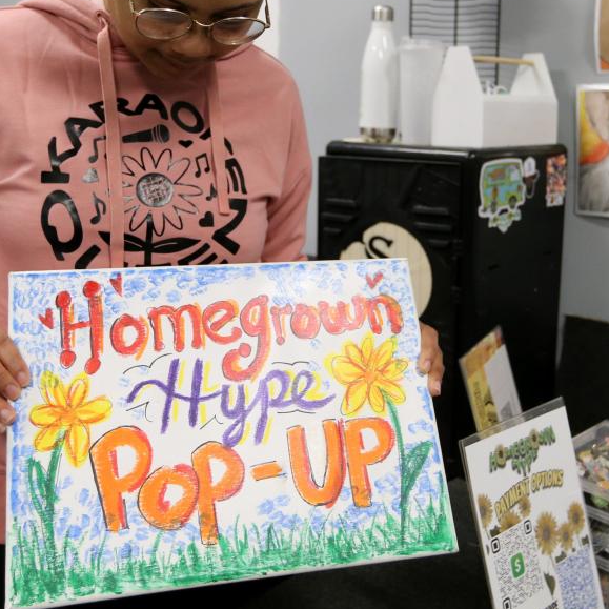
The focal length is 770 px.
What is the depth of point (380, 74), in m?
1.54
